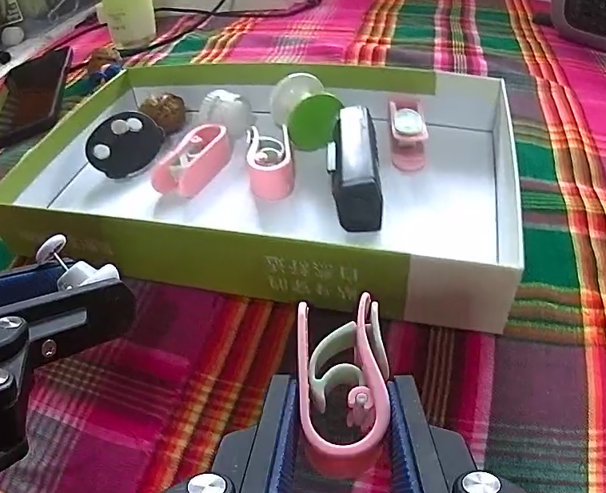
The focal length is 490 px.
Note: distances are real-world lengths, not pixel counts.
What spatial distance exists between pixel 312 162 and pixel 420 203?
64 millimetres

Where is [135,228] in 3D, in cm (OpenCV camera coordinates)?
(-6.5, -0.7, 18.4)

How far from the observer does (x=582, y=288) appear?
0.182 m

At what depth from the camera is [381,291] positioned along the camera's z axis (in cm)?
17.2

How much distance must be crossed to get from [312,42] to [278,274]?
0.276 metres

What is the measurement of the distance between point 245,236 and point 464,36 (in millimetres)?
328

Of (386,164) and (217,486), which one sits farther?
(386,164)

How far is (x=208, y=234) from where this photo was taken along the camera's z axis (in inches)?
6.88

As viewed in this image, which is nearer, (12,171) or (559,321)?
(559,321)

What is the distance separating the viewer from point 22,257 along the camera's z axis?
9.10 inches

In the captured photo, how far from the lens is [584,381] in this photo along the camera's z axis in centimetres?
15.2

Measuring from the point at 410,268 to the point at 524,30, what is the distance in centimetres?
37.3

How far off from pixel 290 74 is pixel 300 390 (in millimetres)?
197

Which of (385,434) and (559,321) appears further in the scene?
(559,321)

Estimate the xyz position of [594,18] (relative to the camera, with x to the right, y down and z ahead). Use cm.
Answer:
(25.7, -21.0, 35.2)

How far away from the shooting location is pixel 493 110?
0.258 metres

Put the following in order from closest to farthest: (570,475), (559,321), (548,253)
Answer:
(570,475), (559,321), (548,253)

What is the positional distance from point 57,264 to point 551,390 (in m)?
0.176

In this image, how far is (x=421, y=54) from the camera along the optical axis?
35.4 centimetres

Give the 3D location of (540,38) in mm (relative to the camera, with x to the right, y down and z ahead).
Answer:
(217, -197, 391)

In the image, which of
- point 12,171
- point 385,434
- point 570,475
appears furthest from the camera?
point 12,171

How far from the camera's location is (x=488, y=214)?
8.56 inches

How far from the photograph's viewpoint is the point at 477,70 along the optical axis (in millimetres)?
329
